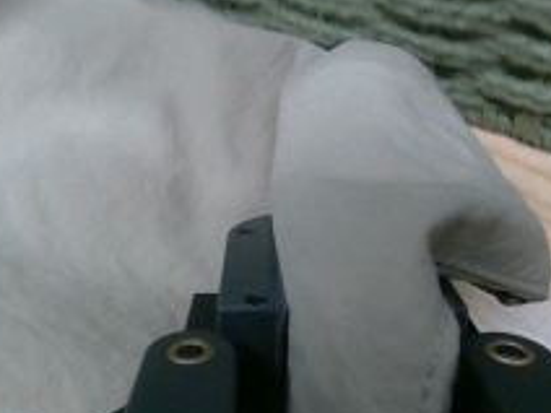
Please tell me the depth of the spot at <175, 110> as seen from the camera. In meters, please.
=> Roughly 0.127 m from the viewpoint.
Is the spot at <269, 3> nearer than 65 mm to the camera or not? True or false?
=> false
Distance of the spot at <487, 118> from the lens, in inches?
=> Its depth is about 5.4 in.
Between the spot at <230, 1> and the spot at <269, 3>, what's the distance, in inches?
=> Straight line: 0.4 in.
